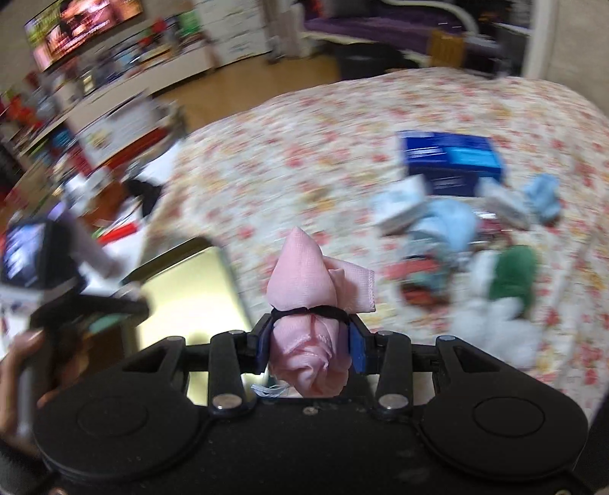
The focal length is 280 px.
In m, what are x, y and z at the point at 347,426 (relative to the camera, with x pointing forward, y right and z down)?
(0.050, 0.007, 0.036)

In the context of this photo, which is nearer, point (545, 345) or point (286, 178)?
point (545, 345)

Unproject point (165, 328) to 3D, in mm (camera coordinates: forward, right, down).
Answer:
(395, -230, 118)

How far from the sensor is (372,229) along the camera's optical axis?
35.4 cm

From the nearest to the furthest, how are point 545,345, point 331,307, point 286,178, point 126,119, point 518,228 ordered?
point 331,307, point 545,345, point 518,228, point 286,178, point 126,119

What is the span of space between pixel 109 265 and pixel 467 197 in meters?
0.666

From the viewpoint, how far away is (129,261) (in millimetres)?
502

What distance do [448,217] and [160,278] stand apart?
459mm

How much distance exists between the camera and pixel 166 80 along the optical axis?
1933mm

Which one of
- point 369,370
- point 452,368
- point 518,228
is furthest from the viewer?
point 518,228

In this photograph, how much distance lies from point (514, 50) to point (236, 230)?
1.280 m

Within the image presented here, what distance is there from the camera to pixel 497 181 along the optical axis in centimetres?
32.4

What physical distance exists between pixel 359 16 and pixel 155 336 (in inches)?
87.68

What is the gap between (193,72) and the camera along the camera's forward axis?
6.511 feet

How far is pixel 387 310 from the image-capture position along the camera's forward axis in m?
0.289

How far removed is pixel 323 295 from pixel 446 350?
5.8 cm

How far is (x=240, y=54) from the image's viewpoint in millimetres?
2124

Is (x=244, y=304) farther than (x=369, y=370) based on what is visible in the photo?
Yes

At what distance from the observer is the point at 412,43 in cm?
112.4

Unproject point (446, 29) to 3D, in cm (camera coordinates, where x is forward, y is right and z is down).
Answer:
(112.4, 77.4, -129.1)

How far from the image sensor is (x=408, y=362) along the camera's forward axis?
0.075 metres

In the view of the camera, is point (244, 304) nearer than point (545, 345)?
No

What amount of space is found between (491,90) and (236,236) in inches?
26.27
